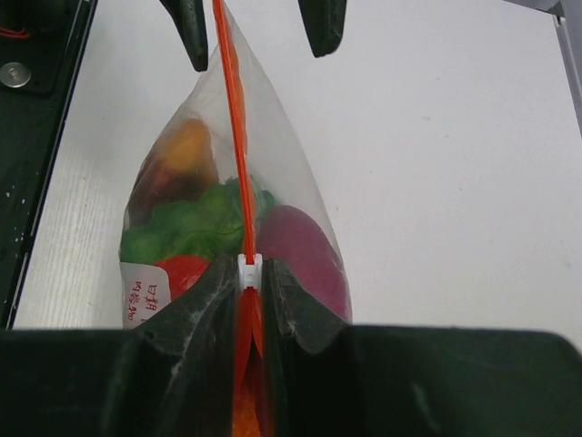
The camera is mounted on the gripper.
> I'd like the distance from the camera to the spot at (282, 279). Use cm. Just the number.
11.5
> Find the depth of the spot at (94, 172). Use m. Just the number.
0.378
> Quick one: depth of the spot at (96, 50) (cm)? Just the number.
42.0
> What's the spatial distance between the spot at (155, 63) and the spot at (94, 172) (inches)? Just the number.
5.9
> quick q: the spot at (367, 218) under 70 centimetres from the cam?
yep
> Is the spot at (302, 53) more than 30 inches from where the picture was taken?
nope
